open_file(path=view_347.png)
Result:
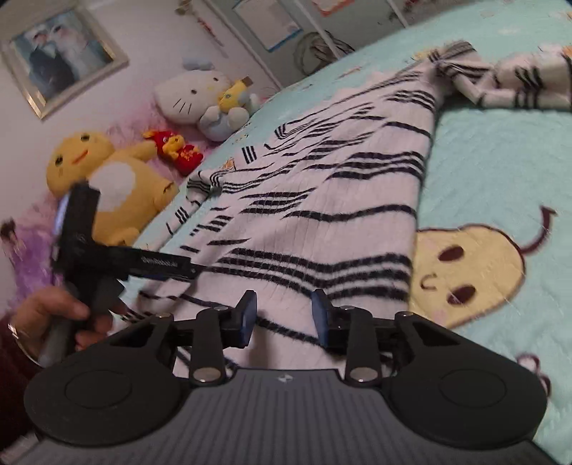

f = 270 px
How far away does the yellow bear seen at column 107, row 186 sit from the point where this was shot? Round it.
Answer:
The camera is 85 cm from the yellow bear seen at column 107, row 186.
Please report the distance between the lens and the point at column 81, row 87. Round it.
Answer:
Close to 108 cm.
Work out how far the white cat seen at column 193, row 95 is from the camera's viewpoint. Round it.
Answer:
The camera is 126 cm from the white cat seen at column 193, row 95.
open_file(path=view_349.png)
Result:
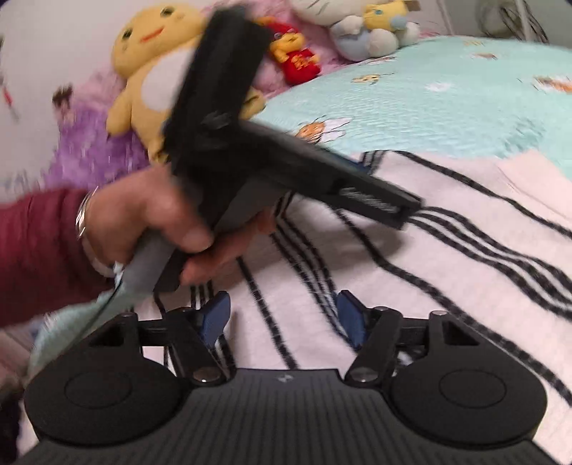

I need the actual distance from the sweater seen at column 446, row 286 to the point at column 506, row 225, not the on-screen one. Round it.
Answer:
roughly 6 cm
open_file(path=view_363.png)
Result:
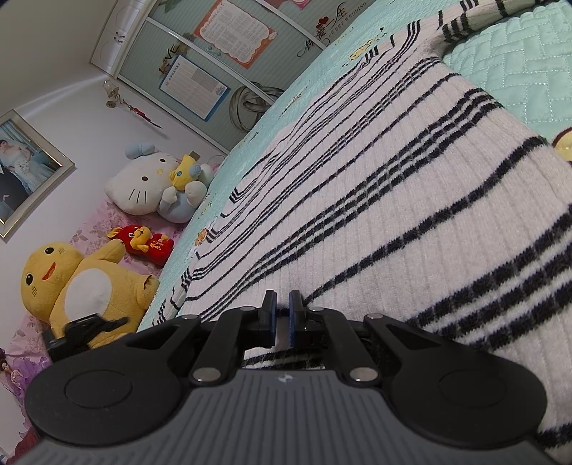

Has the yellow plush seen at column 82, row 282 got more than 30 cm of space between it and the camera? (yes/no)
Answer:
Yes.
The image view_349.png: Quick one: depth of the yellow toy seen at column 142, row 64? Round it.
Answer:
Approximately 66 cm.
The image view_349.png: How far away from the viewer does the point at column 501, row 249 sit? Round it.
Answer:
Its depth is about 11 cm.
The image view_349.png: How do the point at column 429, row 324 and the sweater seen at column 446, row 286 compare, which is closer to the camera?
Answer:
That's the point at column 429, row 324.
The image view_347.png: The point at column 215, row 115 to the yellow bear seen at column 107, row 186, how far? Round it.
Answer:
That's roughly 72 cm.
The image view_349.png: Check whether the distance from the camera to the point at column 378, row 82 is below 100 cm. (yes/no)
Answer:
Yes.
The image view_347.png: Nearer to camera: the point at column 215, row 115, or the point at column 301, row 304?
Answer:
Should be the point at column 301, row 304.
